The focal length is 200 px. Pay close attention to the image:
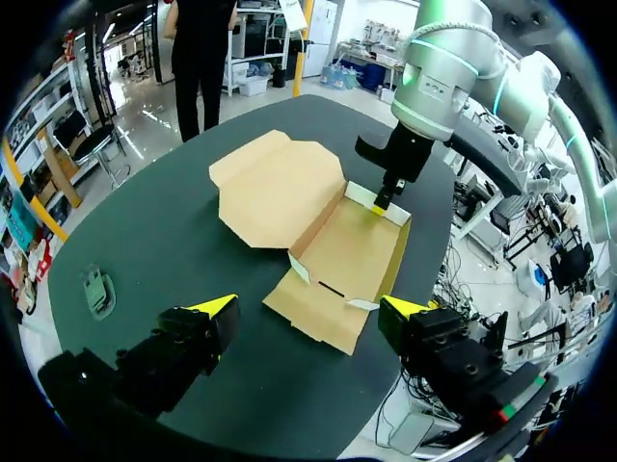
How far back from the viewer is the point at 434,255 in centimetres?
35.9

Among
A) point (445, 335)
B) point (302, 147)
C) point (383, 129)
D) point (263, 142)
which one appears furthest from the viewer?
point (383, 129)

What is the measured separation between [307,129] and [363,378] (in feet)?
1.980

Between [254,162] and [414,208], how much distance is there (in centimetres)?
35.6

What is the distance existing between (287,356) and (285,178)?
268 mm

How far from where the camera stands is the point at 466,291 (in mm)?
1175

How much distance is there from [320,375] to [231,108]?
2.784m

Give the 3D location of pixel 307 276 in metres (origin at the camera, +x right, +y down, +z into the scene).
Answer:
(-0.004, 0.071, 0.277)

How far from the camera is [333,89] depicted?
309.8 cm

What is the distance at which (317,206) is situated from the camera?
12.78 inches

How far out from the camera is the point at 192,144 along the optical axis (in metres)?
0.449

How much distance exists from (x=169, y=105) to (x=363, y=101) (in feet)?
10.674

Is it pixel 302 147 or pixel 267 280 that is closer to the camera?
pixel 267 280

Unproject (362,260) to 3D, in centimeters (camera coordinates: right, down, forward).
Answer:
(8.6, 5.7, 32.7)

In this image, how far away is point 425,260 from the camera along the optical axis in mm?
350

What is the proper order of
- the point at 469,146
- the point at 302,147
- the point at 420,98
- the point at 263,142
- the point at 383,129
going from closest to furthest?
the point at 420,98
the point at 263,142
the point at 302,147
the point at 383,129
the point at 469,146

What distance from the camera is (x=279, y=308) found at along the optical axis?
257mm

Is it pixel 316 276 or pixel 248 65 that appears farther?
pixel 248 65

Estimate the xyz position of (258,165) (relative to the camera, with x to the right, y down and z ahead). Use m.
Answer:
(-0.084, -0.100, 0.316)

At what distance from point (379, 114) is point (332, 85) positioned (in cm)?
117.4

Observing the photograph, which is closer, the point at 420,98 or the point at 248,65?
the point at 420,98

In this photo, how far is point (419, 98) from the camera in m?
0.179

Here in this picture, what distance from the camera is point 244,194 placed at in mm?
282
